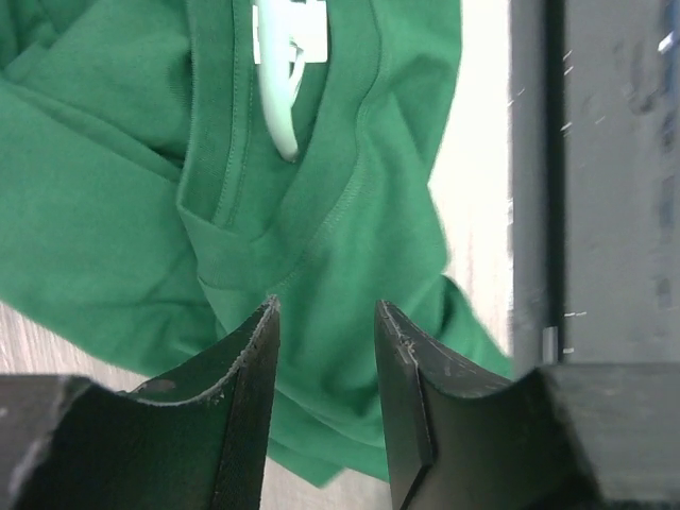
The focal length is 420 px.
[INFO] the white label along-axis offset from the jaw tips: 4.2 inches.
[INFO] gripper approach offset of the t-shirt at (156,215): 1.8 inches.
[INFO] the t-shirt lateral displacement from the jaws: 3.0 inches to the left.
